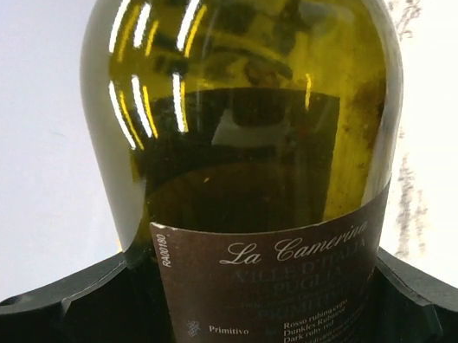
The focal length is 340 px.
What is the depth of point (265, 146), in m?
0.060
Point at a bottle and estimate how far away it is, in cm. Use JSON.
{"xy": [242, 101], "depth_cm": 5.8}
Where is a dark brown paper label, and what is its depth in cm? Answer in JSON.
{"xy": [266, 305], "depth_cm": 6.9}
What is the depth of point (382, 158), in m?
0.073
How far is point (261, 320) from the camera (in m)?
0.071
